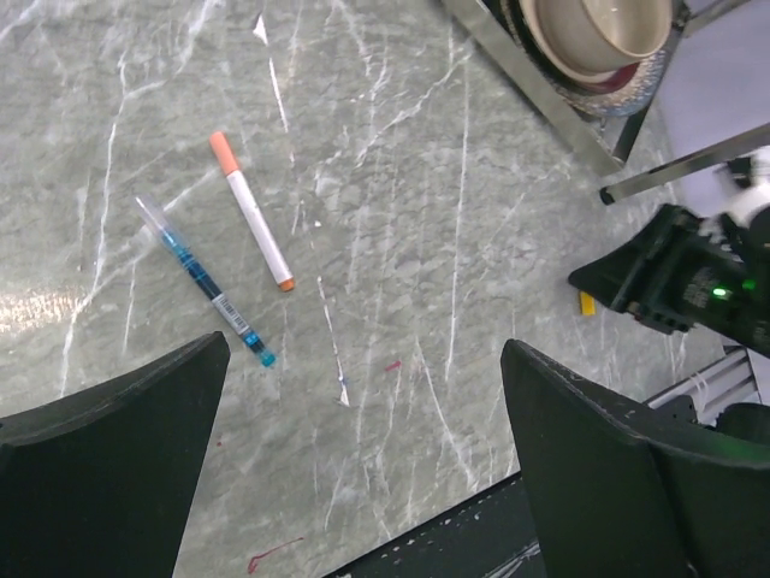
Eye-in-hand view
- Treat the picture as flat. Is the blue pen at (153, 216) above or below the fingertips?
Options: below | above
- above
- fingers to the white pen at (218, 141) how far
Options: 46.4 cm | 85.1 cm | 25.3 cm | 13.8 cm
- 25.3 cm
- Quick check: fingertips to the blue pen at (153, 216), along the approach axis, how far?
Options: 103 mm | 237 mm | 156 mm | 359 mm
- 156 mm
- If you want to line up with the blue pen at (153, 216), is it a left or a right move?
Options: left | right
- left
